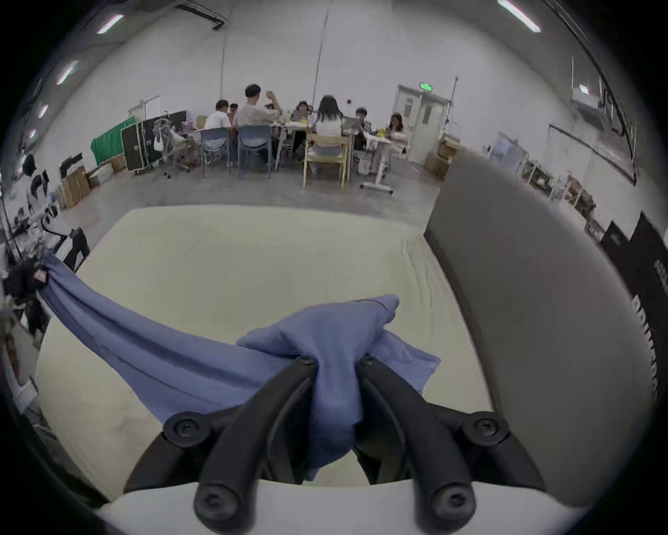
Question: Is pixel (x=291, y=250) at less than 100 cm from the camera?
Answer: yes

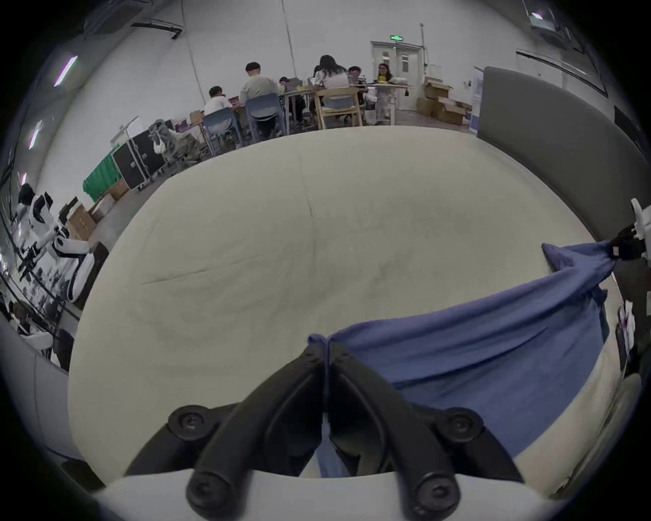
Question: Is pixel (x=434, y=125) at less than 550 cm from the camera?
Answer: yes

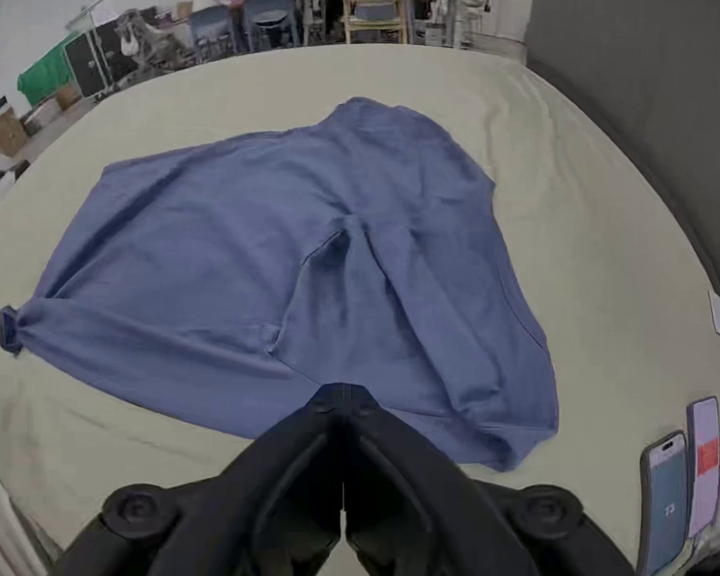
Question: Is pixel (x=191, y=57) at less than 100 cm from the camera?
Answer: no

